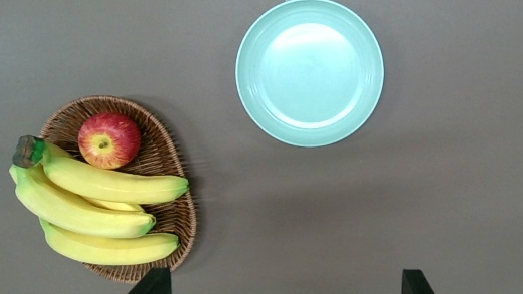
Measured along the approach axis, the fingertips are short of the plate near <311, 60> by 0.383 metres.
